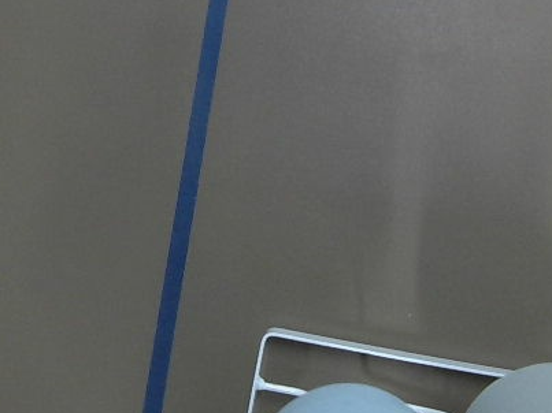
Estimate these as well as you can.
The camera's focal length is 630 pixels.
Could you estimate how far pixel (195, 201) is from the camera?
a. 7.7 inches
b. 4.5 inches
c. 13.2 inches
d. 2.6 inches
c
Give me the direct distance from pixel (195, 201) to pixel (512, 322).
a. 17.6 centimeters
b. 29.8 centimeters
a
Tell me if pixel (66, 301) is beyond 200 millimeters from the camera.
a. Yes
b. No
a
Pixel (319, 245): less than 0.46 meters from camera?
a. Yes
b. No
a
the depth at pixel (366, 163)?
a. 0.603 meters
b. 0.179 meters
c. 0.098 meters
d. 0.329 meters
d
